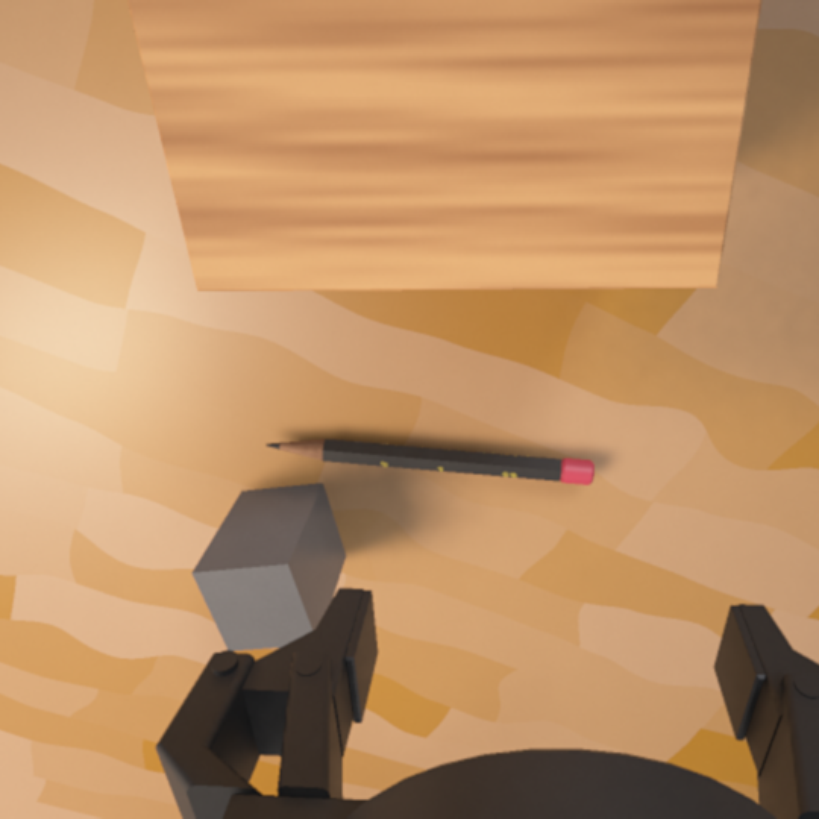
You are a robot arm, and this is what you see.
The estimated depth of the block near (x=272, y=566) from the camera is 19 cm.
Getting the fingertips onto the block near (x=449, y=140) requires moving 2 cm left, 10 cm up and 1 cm forward.
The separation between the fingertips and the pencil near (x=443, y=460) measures 8 cm.
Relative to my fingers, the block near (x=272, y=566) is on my left.
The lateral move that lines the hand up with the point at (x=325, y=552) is 7 cm left.
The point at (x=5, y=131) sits 19 cm from the gripper's fingertips.
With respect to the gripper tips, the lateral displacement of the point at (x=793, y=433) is 8 cm right.
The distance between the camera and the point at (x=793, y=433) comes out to 21 cm.
